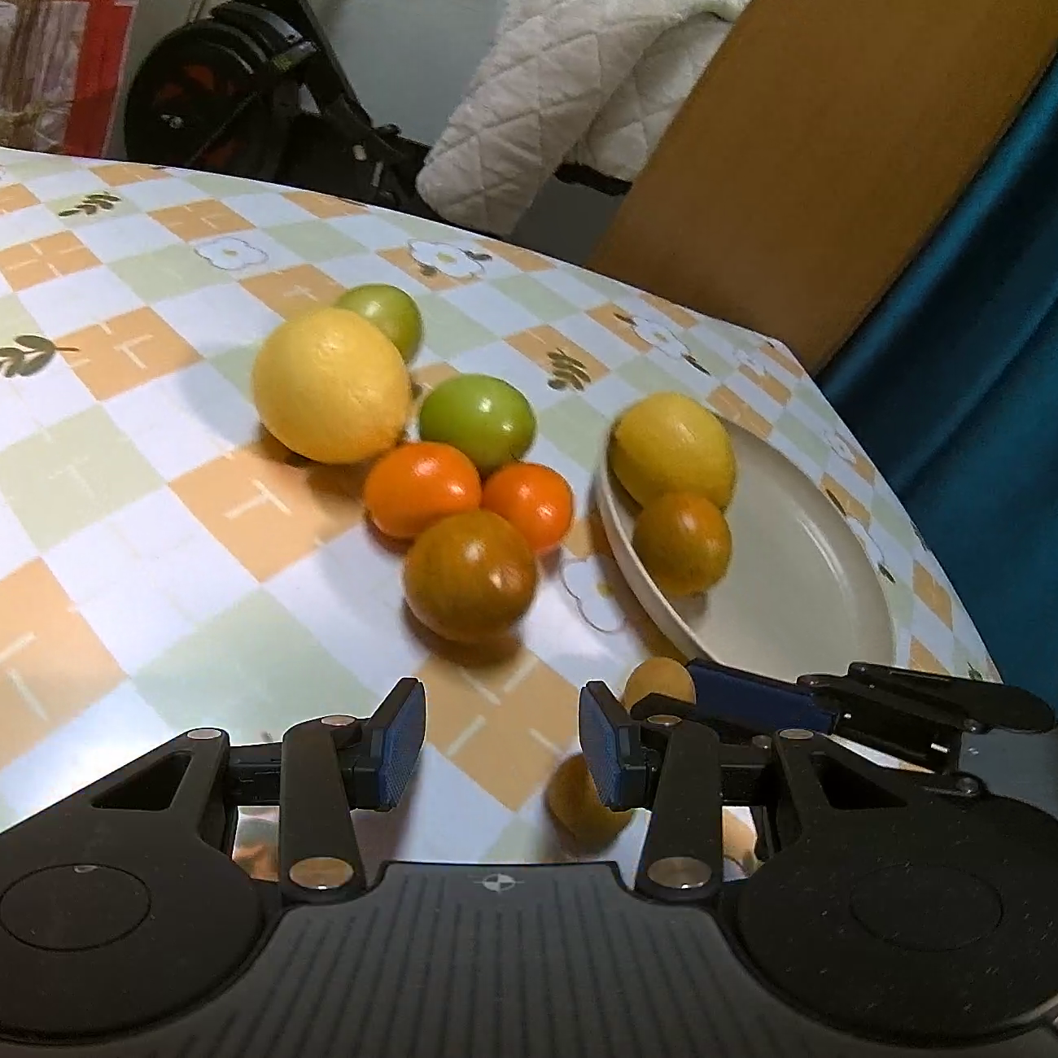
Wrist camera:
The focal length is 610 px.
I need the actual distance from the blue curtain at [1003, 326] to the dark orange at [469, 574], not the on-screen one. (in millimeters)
673 millimeters
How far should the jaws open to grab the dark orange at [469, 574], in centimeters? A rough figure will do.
4 centimeters
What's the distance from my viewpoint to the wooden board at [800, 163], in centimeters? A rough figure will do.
50 centimeters
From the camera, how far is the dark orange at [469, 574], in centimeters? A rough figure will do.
18 centimeters
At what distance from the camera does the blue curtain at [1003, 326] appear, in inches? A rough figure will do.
18 inches
